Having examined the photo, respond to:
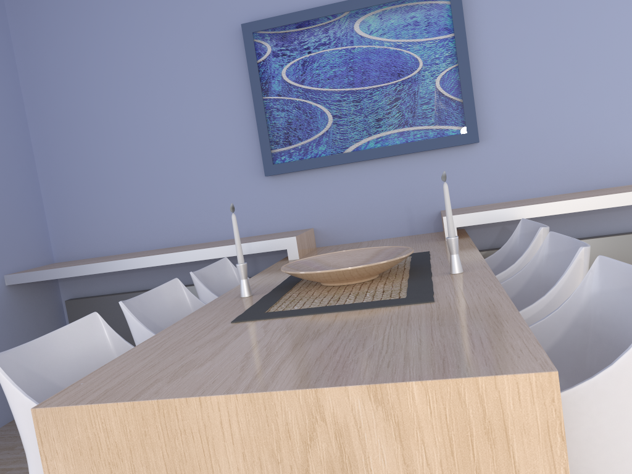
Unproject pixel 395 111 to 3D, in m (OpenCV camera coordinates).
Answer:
(0.45, -0.71, 3.10)

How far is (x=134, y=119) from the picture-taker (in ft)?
11.5

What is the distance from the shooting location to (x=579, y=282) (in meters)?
1.60

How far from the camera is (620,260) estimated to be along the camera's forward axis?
295 cm

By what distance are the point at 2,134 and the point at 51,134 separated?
0.30 m

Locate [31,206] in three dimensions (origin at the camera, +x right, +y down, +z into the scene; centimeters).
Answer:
(-187, -20, 359)

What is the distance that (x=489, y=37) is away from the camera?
9.92ft

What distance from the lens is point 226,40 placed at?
131 inches

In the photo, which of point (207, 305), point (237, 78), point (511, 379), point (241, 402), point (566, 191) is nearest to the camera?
point (511, 379)

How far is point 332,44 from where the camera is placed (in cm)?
313

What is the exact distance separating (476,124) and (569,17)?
0.74m

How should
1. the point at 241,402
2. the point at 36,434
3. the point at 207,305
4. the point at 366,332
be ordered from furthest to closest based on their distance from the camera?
1. the point at 207,305
2. the point at 366,332
3. the point at 36,434
4. the point at 241,402

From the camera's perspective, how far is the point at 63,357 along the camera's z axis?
1.61 meters

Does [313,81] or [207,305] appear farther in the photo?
[313,81]

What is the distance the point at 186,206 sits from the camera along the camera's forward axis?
3496mm

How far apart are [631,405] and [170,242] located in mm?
2966

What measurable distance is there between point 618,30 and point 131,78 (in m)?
2.83

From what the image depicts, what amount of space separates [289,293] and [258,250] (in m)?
1.04

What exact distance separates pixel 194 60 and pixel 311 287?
6.62ft

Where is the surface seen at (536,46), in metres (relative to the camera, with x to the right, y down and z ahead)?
(1.20, -1.04, 2.98)

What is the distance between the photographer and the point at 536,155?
3046mm

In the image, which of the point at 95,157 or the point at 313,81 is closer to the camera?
the point at 313,81
